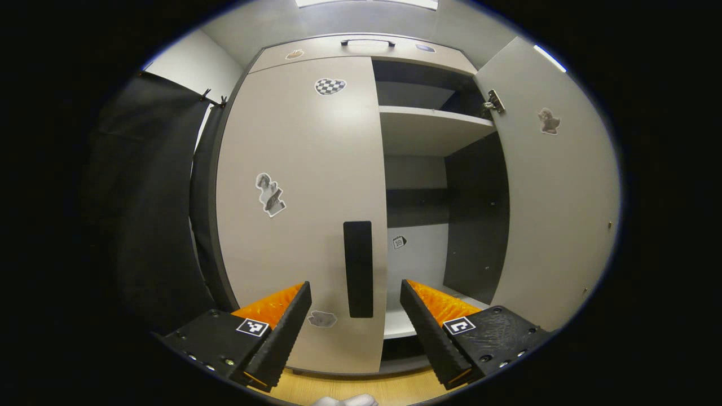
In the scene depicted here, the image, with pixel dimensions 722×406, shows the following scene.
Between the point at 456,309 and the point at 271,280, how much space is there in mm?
222

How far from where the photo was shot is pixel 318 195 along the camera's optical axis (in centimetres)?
20.9

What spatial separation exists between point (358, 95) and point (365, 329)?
0.39 meters

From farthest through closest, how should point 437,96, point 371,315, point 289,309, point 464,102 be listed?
point 437,96 → point 464,102 → point 371,315 → point 289,309

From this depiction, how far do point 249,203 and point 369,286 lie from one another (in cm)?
19.2

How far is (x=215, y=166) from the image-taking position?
0.20 m

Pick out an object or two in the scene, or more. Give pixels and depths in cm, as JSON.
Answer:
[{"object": "shoe cabinet", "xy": [316, 169], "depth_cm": 20.9}, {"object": "shelves", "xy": [428, 127], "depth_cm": 26.7}]

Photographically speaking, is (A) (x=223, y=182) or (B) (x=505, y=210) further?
(B) (x=505, y=210)

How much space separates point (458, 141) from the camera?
32.9 cm

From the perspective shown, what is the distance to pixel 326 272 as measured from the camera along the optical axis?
0.21 meters

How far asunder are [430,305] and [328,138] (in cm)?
22.3

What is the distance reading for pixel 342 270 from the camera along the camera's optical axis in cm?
21.3

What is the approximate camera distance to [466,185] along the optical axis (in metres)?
0.38

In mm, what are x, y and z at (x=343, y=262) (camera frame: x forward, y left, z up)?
(213, 18, -78)

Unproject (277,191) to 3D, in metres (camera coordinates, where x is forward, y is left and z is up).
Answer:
(0.206, 0.100, 0.022)

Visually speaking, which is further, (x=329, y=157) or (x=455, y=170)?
(x=455, y=170)

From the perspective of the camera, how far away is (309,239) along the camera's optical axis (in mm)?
209

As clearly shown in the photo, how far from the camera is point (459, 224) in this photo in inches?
16.54
